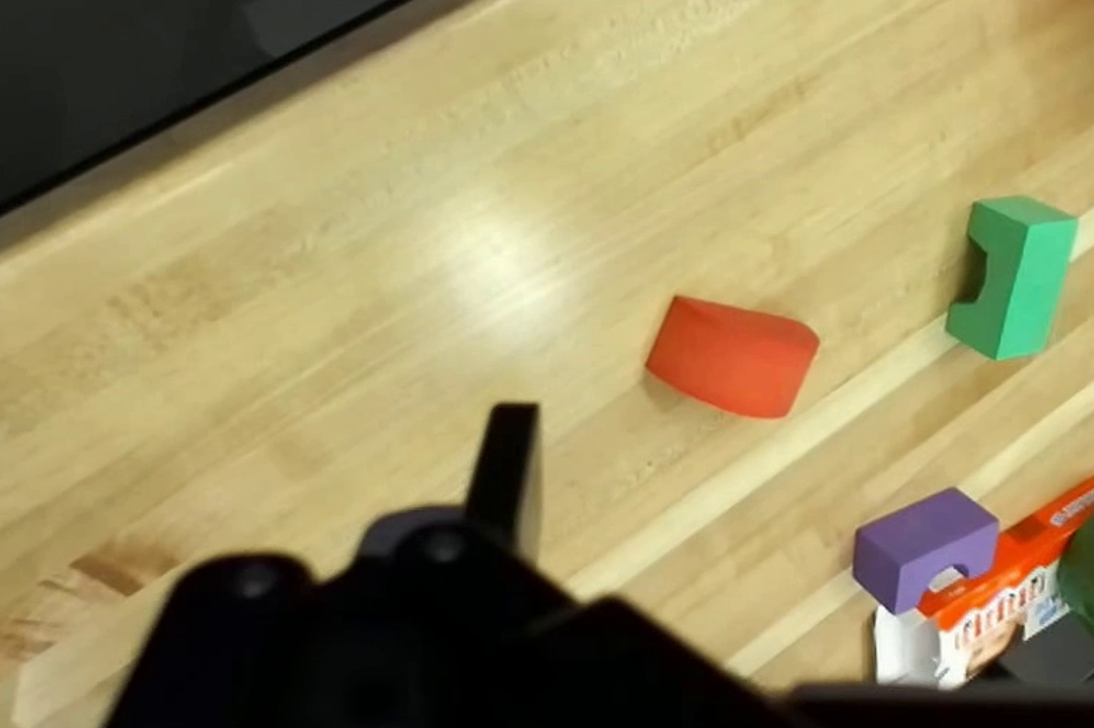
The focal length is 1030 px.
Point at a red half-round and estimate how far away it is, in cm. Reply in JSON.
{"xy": [734, 357], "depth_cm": 43.6}
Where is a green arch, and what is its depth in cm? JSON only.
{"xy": [1028, 278], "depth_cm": 51.1}
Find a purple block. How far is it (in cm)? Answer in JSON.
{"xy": [914, 544], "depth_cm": 58.3}
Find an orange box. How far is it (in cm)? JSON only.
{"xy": [1022, 544], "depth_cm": 66.6}
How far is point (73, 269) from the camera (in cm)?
32.7
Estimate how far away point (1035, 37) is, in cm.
49.5
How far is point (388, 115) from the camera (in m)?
0.353
